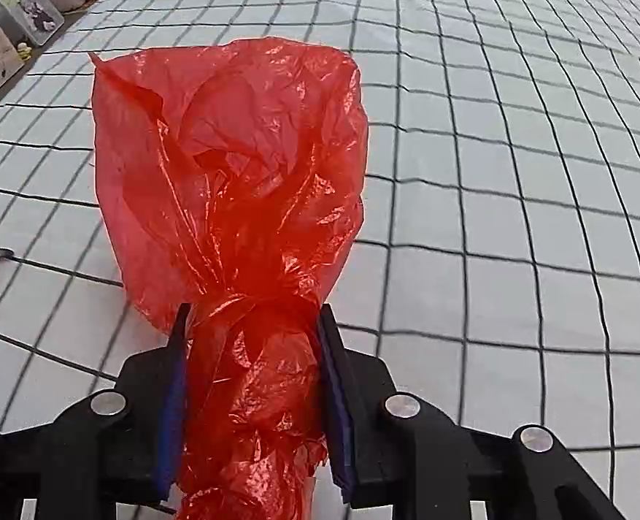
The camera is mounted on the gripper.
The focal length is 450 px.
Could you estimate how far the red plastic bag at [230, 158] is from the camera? About 12.1 centimeters.
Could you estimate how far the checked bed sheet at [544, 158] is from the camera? About 26.3 centimeters.
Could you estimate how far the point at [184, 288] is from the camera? About 12.1 centimeters.
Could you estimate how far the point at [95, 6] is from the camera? About 42.8 centimeters.
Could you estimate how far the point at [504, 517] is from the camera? About 6.7 centimeters.
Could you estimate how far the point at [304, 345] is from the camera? About 10.7 centimeters.
